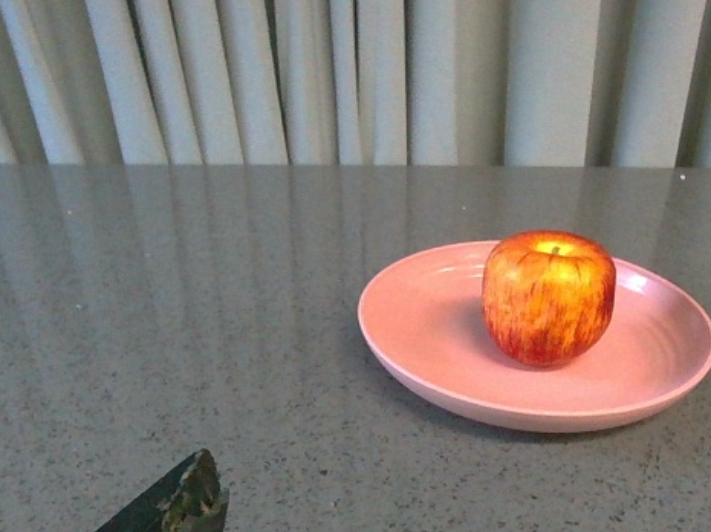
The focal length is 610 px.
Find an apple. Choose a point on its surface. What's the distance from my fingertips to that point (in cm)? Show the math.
Where the fingertips would meet: pixel (462, 458), depth: about 10.2 cm
Apple: pixel (546, 297), depth: about 29.2 cm
Forward = object depth - fingertip depth = 29.2 - 10.2 = 19.0 cm
Right of the fingertips: about 5.7 cm
Down from the fingertips: about -3.7 cm
Distance = sqrt(forward^2 + right^2 + down^2) = sqrt(19.0^2 + 5.7^2 + (-3.7)^2) = 20.2 cm
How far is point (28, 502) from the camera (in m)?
0.251
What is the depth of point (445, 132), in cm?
69.1
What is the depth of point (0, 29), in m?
0.655
